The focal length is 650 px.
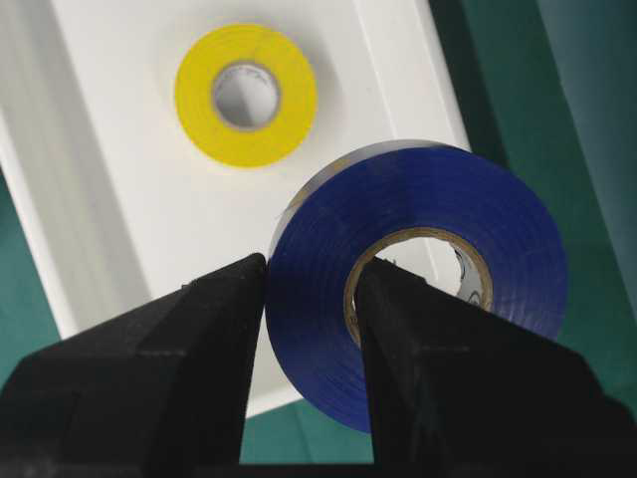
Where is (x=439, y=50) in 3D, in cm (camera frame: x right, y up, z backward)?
(6.4, 10.3, -33.3)

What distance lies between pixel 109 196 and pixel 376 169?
0.242 meters

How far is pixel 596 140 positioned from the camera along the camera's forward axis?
387 millimetres

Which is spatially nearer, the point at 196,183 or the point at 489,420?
the point at 489,420

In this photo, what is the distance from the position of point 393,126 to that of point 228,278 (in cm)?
25.7

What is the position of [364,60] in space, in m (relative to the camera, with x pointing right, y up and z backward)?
(0.028, 0.106, -0.364)

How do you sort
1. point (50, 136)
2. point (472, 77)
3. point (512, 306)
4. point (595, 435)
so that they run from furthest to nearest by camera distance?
point (472, 77), point (50, 136), point (512, 306), point (595, 435)

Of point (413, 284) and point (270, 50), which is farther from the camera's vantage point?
point (270, 50)

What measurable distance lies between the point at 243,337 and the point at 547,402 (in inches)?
2.64

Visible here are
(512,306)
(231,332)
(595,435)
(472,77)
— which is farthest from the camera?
(472,77)

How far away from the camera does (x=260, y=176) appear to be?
0.359m

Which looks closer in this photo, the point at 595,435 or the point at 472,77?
the point at 595,435

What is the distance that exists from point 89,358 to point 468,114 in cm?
32.7

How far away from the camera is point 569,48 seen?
15.04 inches

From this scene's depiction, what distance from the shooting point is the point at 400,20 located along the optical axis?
34.2cm

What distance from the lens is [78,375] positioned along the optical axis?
0.082m

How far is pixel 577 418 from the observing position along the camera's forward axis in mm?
77

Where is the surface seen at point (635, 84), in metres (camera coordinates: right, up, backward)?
(0.193, 0.099, -0.389)

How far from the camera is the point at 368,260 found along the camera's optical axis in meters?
0.147

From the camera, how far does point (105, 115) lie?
13.61 inches

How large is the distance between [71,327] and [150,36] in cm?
15.9

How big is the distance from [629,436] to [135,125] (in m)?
0.318

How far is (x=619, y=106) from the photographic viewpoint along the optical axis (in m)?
0.388
